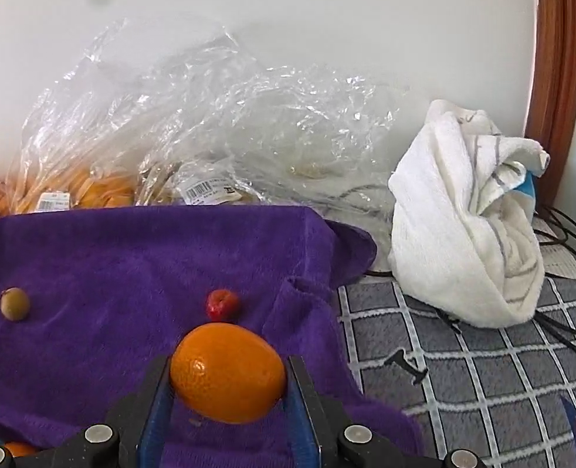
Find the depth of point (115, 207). I'd say 11.9 inches.
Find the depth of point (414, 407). I'd say 7.2 inches.
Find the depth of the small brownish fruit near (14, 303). I'd say 8.7 inches.
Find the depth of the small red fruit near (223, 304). I'd say 9.0 inches.
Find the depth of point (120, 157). I'd say 14.4 inches.
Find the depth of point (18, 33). I'd say 12.0 inches.
